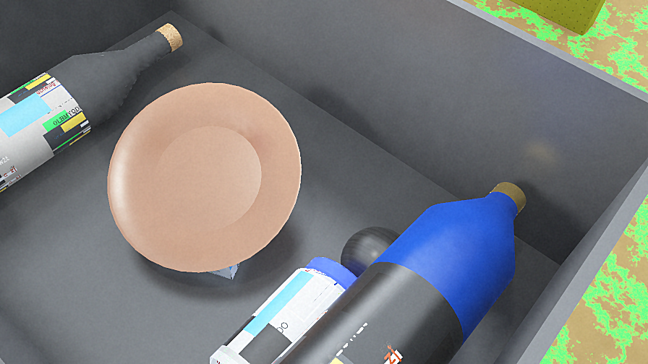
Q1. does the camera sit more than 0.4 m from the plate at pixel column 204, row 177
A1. Yep.

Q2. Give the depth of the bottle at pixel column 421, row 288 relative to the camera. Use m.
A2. 0.38 m.

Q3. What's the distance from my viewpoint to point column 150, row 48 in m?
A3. 0.65 m.

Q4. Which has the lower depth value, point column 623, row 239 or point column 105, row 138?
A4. Point column 105, row 138.

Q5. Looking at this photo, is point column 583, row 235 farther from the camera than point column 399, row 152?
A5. Nope.

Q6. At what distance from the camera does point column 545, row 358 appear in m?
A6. 1.35 m.

